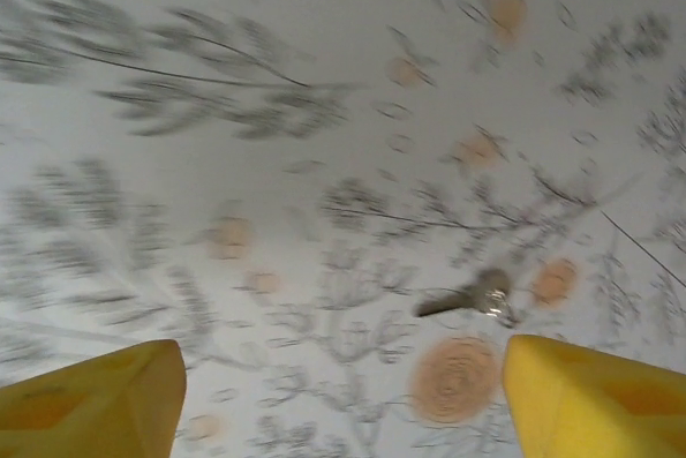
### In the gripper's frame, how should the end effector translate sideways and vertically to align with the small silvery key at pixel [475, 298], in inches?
2.0 in to the right and 1.5 in down

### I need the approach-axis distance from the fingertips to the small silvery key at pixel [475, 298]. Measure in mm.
68 mm

